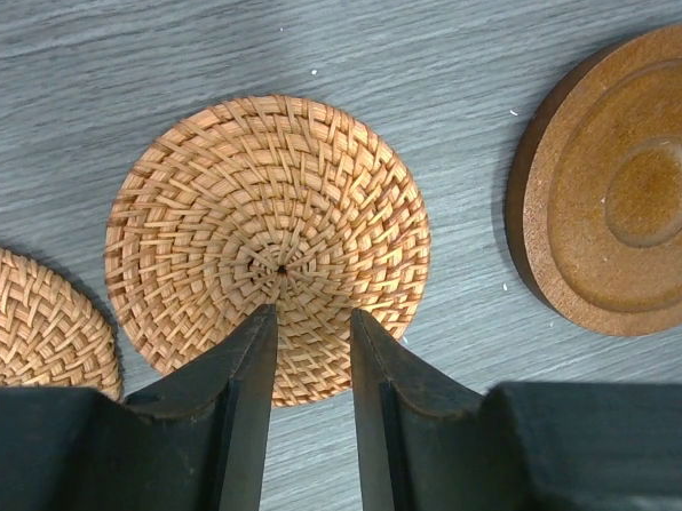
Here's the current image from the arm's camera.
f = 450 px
Query: What's the remaining forward stroke to the brown coaster located at (x=595, y=200)?
Result: Something like 3.5 cm.
Query: Which way is the woven coaster located at (x=272, y=199) from the fingertips, left or right, and how far?
Result: That's 1.1 cm to the left.
Query: gripper to the brown coaster located at (x=595, y=200): go left or go right?
Result: It's right for the brown coaster located at (x=595, y=200).
Query: From the tips of the fingers, how far forward along the approach axis is the woven coaster located at (x=272, y=199)?
Result: 1.8 cm along the approach axis.
